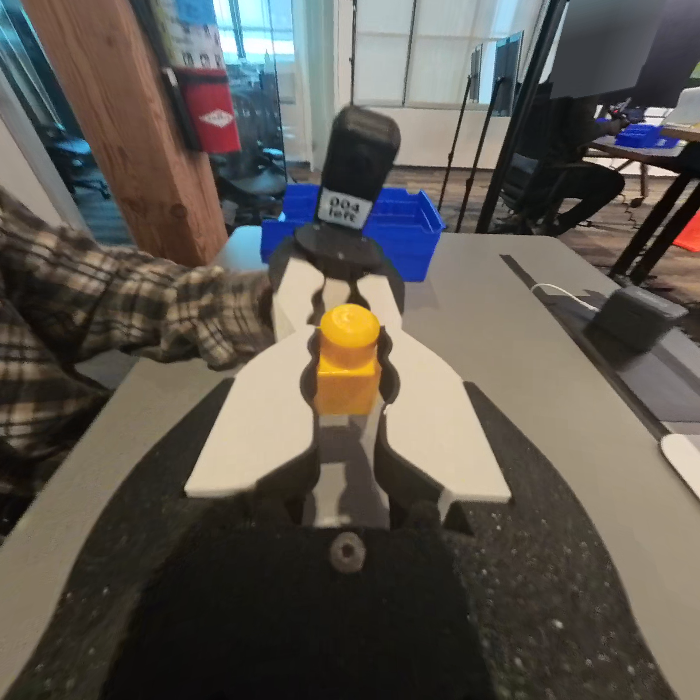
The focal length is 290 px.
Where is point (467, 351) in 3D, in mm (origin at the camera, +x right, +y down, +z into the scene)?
(158, 2, 395)

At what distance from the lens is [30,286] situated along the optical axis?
1.011 ft

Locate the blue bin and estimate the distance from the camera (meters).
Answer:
[401, 234], 0.456 meters

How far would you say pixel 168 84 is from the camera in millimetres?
548

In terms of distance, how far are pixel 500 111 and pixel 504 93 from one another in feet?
0.252

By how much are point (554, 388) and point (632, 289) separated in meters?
0.209

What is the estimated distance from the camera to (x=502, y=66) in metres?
1.485

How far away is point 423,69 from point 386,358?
532.9cm

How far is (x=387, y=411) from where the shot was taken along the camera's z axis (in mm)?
83

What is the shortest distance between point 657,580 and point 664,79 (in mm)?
4943

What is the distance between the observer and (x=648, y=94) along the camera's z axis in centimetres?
302.7

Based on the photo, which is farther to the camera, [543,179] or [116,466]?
[543,179]

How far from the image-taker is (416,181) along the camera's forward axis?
406.2cm

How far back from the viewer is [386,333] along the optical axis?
11.8cm

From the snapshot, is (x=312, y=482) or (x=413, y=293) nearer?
(x=312, y=482)

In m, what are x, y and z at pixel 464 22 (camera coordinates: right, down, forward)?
(1.395, -3.986, 3.573)

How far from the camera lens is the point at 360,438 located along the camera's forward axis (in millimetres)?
294
